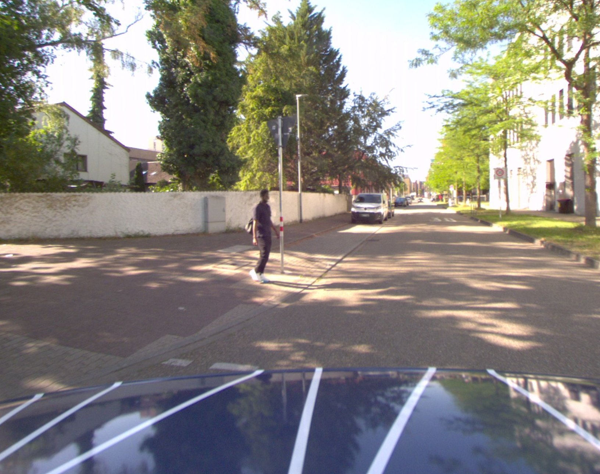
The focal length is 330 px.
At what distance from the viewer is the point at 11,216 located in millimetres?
11226

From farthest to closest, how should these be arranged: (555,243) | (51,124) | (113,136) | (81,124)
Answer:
(113,136) > (81,124) > (51,124) > (555,243)

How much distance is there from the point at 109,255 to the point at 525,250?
12.3 m

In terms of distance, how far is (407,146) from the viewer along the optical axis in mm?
29226

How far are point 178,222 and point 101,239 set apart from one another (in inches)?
95.8

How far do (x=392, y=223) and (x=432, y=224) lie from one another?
2.85m

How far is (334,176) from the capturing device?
24889mm

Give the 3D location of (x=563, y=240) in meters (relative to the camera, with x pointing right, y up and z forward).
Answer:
(8.64, -0.10, 10.48)

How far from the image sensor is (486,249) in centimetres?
1039

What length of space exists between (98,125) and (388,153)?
26498 mm

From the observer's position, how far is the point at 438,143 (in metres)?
43.4

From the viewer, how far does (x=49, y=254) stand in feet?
31.9

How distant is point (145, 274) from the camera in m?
7.42

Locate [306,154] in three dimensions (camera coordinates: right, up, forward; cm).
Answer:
(58, 622, 2476)

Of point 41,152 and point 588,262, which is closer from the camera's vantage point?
point 588,262

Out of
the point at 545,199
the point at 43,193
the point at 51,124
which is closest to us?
the point at 43,193

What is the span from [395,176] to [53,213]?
24249mm

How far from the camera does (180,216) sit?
12782mm

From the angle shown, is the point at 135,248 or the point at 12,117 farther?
the point at 12,117

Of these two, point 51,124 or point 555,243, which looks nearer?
point 555,243

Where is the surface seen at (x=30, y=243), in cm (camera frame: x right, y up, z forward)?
(-847, -14, 1126)

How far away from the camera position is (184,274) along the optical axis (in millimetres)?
7320

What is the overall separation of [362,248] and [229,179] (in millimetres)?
6395
